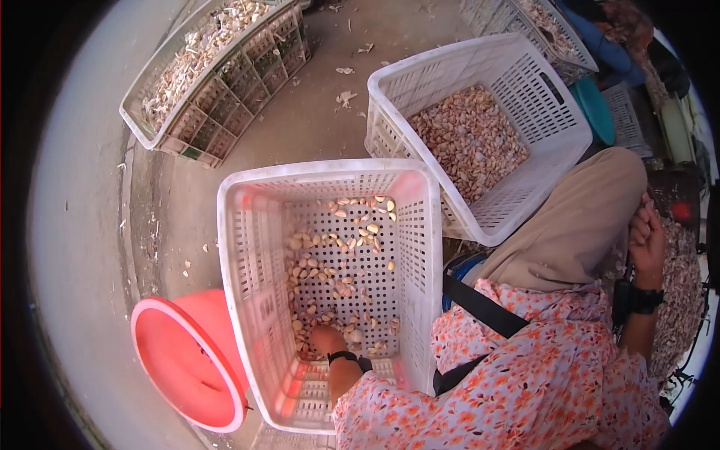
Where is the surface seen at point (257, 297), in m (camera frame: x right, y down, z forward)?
(-0.241, 0.124, 0.418)

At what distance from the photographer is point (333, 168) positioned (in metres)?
0.326

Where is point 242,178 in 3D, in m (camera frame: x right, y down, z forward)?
(-0.212, -0.095, 0.318)

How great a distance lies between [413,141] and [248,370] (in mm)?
503

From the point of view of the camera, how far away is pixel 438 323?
0.337m

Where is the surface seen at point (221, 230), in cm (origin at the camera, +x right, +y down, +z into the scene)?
(-25.2, -1.1, 31.7)

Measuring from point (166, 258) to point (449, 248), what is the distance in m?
1.028

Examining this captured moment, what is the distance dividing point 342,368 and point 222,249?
32.6 cm

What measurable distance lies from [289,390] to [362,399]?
0.360m

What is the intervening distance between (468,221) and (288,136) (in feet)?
1.868

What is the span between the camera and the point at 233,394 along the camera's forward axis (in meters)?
0.311

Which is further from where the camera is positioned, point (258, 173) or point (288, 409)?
point (288, 409)

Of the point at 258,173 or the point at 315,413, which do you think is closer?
the point at 258,173

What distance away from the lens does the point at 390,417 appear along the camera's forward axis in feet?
0.656

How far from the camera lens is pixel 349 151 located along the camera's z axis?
63.2cm

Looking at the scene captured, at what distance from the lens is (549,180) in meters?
0.375

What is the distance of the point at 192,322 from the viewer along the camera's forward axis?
1.032ft

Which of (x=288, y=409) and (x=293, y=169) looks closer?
(x=293, y=169)

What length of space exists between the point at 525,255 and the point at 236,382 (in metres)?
0.547

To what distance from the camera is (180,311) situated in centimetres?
31.8

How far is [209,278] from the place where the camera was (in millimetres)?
627
